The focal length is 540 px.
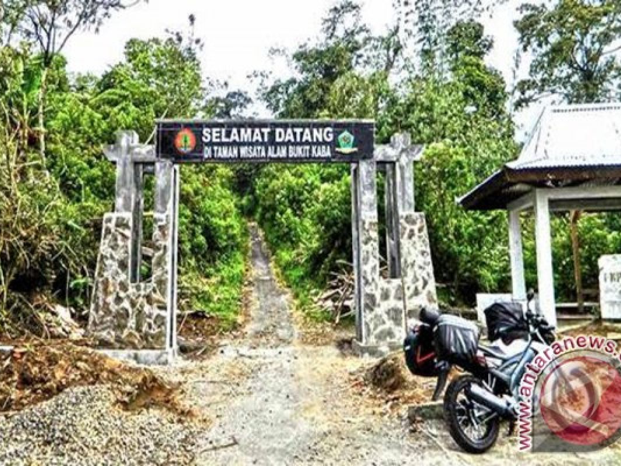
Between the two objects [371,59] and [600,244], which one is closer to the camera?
[600,244]

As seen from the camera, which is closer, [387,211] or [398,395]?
[398,395]

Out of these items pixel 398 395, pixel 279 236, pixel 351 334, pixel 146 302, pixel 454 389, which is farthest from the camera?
pixel 279 236

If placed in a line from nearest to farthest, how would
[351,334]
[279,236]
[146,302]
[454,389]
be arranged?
[454,389] → [146,302] → [351,334] → [279,236]

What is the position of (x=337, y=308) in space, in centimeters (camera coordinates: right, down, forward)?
(58, 165, 1178)

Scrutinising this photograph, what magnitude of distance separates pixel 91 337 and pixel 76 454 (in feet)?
14.4

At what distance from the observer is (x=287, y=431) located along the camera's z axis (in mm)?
4814

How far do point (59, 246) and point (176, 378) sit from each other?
331 centimetres

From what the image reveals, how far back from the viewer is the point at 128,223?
820cm

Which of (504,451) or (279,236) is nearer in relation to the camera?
(504,451)

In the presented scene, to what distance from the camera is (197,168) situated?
15.5 metres

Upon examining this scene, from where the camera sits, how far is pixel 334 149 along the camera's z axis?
8.44m

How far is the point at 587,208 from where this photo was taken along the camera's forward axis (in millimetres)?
8269

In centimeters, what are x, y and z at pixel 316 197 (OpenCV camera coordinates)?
(19, -116, 1743)

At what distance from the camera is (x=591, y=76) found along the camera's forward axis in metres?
21.6

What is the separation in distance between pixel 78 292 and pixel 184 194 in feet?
16.6

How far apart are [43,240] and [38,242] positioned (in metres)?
0.08

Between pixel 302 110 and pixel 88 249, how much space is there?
15.7m

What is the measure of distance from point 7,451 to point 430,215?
9444mm

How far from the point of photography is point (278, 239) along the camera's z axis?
790 inches

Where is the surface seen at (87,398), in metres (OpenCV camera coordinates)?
(-2.02, 1.49, 4.85)

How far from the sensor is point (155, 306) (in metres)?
8.00

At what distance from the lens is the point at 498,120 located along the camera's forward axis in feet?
64.5
